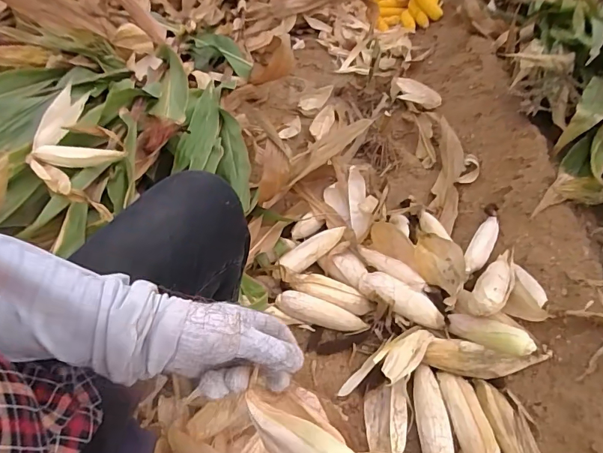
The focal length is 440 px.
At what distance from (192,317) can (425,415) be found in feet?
2.03

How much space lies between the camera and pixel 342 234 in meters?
1.07

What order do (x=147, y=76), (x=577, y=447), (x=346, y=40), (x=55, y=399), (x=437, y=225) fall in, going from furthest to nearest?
1. (x=346, y=40)
2. (x=147, y=76)
3. (x=437, y=225)
4. (x=577, y=447)
5. (x=55, y=399)

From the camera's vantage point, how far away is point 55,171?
88.0cm

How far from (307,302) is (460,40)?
50.04 inches

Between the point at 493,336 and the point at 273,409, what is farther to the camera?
the point at 493,336

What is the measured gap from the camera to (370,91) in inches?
61.69

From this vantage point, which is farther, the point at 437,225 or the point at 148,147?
the point at 437,225

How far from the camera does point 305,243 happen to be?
104.4 centimetres

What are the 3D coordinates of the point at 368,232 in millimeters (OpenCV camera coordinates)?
(160, 15, 1046)

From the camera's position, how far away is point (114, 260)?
501 millimetres

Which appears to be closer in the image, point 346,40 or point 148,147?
point 148,147

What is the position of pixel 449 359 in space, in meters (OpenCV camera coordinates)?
(0.302, 0.272, 0.872)

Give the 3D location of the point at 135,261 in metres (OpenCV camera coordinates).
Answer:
(-0.191, 0.041, 0.508)

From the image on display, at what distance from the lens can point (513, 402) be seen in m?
0.82

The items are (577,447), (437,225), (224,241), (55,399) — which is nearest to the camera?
(55,399)

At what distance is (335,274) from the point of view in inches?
40.64

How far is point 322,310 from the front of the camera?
3.122ft

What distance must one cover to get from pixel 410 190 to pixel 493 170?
0.781 feet

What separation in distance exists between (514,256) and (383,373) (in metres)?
0.45

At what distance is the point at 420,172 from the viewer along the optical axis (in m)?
1.35

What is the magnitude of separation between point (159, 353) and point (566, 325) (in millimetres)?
829

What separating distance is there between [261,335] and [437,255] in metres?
0.65
